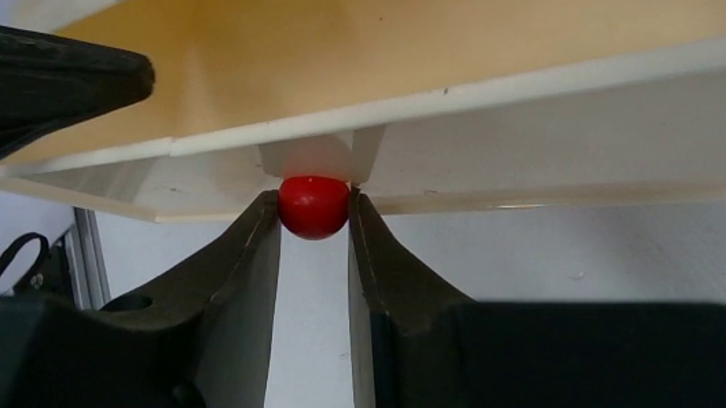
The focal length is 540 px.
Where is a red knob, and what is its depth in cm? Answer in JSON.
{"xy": [312, 201], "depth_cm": 12.7}
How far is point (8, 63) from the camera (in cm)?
10.3
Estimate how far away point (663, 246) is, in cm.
26.1
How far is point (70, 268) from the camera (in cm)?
55.1
